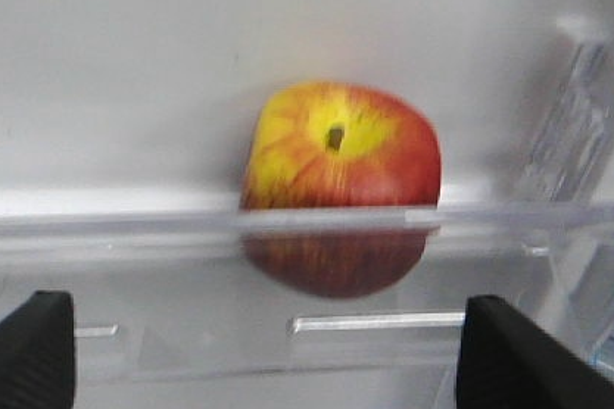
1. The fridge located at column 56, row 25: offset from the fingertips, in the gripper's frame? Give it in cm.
left by 7.2 centimeters, up by 3.0 centimeters and forward by 14.1 centimeters
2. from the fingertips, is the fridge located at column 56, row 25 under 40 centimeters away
yep
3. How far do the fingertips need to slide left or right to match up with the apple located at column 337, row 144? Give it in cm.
right by 2.2 centimeters
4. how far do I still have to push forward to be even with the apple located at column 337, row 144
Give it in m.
~0.130 meters
